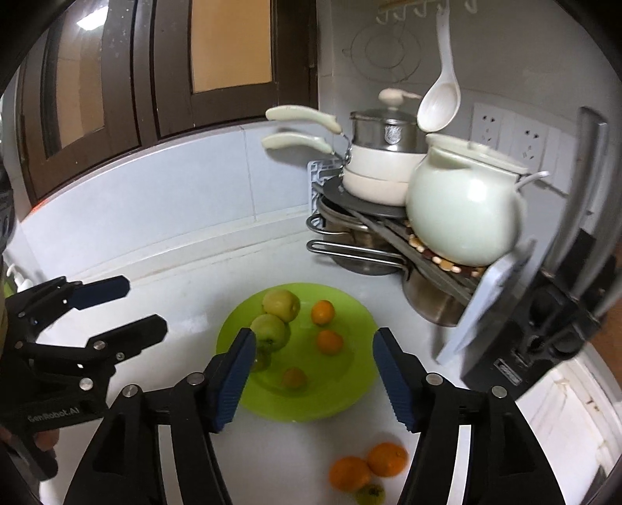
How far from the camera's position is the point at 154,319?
115 millimetres

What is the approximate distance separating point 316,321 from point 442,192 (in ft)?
0.75

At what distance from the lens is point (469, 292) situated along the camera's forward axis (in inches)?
8.42

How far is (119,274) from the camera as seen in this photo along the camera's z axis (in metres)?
0.40

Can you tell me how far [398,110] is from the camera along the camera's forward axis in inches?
12.32

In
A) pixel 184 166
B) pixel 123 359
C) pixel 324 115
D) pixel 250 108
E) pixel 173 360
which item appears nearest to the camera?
pixel 123 359

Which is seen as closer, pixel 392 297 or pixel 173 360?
pixel 173 360

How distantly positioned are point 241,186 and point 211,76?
0.858ft

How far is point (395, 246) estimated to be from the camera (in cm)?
29.2

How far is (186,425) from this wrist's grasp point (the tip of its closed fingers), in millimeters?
88

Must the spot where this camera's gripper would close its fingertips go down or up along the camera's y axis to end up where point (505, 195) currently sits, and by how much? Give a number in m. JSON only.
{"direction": "up", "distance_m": 0.105}

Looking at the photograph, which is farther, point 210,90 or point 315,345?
point 210,90

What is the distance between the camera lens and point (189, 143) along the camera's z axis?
1.156 feet

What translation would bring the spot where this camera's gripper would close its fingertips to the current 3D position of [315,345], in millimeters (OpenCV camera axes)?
(0, 70, 182)

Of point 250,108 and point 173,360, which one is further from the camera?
point 250,108

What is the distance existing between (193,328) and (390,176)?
0.38 meters

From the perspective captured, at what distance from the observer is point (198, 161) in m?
0.38

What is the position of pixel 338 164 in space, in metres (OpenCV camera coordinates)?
(0.048, -0.212, 0.464)

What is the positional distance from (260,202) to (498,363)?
501mm

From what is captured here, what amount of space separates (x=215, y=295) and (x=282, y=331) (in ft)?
0.57

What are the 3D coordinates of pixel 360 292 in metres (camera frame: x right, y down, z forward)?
(0.077, 0.044, 0.399)

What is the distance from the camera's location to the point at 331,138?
458 millimetres

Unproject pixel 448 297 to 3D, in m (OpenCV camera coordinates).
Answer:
(0.186, 0.043, 0.296)

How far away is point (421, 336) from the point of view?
1.050 ft

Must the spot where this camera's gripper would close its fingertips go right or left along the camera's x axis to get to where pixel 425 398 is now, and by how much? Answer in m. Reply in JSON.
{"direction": "right", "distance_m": 0.037}

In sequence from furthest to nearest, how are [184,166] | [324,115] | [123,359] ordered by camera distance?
[184,166], [324,115], [123,359]

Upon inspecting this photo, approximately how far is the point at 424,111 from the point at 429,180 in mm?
150
